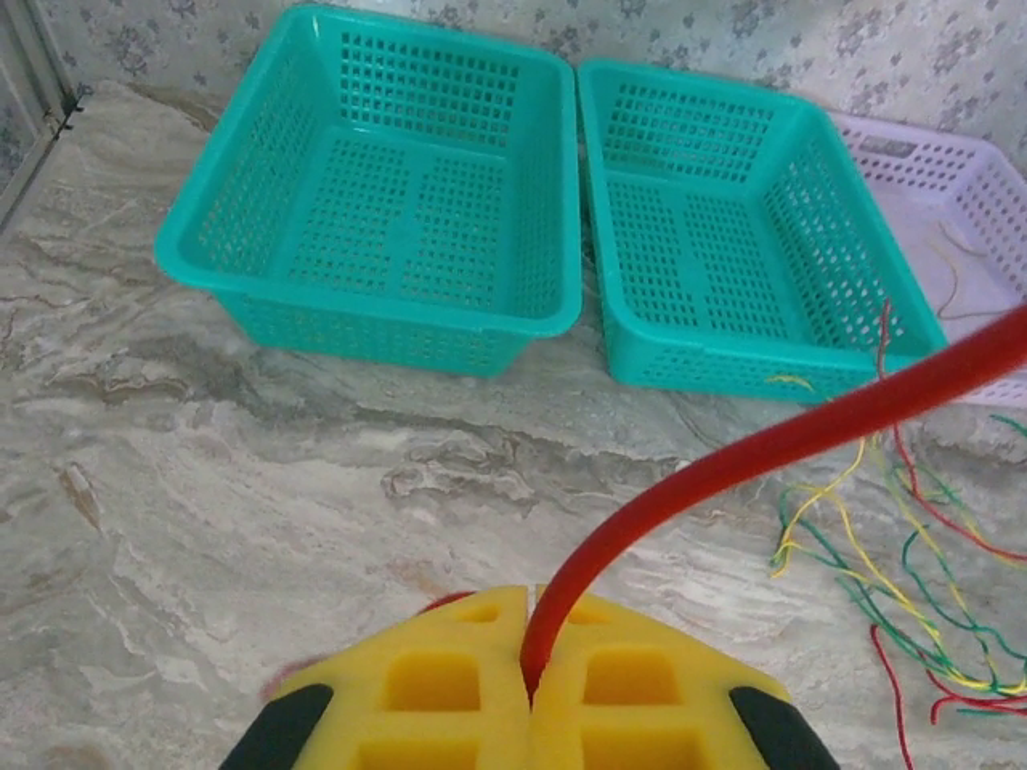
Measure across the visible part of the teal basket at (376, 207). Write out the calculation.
Actual size ≈ 26.2 cm
Edge pixels: (198, 162), (578, 217)
Size in pixels = √((578 − 198)² + (217 − 162)²) = 384 px
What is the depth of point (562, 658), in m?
0.069
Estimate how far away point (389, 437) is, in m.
0.446
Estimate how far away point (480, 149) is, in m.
0.644
